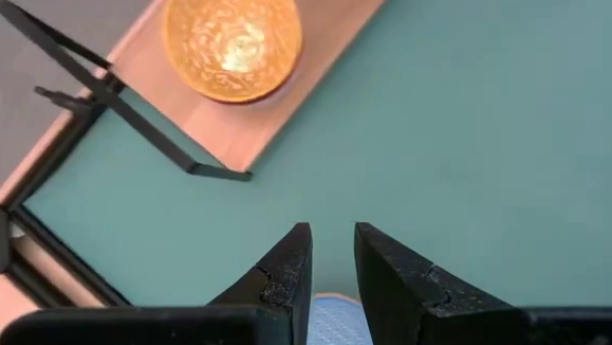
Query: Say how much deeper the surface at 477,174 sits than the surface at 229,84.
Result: 83 millimeters.
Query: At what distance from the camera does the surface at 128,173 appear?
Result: 409 millimeters.
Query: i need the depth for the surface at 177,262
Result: 400 millimeters.
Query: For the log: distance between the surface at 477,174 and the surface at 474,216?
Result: 49 millimeters.
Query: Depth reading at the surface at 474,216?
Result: 394 millimeters.
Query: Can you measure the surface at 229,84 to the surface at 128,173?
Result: 190 millimeters.
